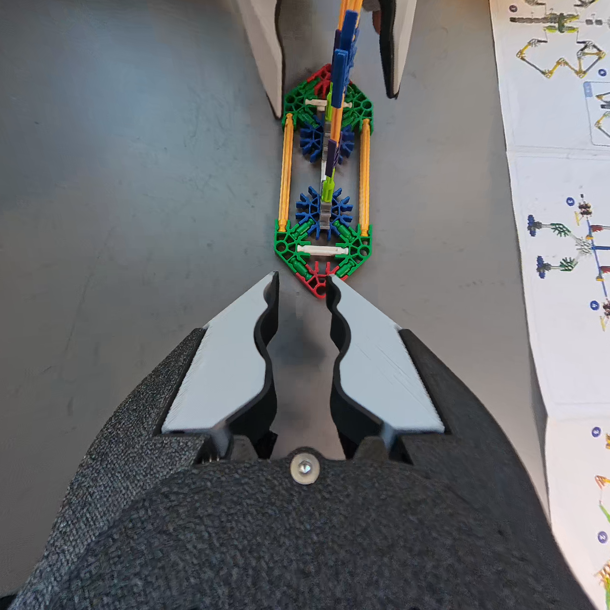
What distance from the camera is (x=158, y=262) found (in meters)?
0.163

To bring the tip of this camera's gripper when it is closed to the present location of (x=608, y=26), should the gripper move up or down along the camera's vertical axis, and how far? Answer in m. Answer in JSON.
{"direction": "up", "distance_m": 0.216}

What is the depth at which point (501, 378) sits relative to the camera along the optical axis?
0.169 m

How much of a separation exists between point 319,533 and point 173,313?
0.148m

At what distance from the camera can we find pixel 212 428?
6.3 cm

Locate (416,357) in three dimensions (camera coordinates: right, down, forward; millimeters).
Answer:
(36, 17, 84)

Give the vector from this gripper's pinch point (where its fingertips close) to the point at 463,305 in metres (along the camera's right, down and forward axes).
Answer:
(0.108, 0.015, 0.021)

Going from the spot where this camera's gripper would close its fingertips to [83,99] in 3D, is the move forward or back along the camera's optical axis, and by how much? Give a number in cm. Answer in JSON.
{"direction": "forward", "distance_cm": 2.2}

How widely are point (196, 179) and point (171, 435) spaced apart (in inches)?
6.53

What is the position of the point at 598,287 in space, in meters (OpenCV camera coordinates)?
(0.208, -0.012, 0.182)

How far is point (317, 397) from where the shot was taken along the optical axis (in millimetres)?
159

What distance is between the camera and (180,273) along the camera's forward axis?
163mm

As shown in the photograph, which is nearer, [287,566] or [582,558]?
[287,566]

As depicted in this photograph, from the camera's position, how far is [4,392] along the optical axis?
14.7 cm

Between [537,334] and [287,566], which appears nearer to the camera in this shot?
[287,566]

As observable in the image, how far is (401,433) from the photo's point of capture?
2.47 inches

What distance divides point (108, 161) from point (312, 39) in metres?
0.174

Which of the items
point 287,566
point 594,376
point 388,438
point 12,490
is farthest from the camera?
point 594,376

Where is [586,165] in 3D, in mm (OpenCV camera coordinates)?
(215, -106, 195)

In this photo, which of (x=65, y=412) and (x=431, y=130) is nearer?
(x=65, y=412)

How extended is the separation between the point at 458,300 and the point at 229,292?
15.4 cm

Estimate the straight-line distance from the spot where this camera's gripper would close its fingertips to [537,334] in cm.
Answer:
16.3

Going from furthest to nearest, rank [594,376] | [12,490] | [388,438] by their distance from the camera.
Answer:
[594,376], [12,490], [388,438]

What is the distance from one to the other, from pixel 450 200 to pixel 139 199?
213mm

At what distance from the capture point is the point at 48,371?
0.150 meters

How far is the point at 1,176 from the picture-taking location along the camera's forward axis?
0.163 metres

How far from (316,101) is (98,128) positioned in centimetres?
14.8
